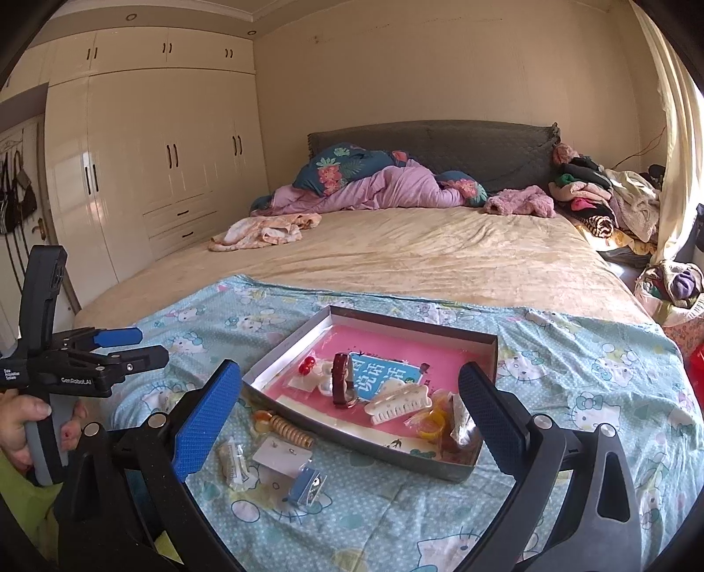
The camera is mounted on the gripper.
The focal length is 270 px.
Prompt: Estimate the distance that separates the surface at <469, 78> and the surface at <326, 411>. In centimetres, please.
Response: I get 245.0 cm.

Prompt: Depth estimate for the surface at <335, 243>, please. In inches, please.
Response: Depth: 38.8 in.

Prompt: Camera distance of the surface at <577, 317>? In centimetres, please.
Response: Around 39.8 cm.

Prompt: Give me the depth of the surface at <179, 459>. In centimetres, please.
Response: About 5.8 cm from the camera.

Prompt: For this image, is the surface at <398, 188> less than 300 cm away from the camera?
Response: Yes

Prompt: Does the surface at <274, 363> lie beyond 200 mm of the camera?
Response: Yes

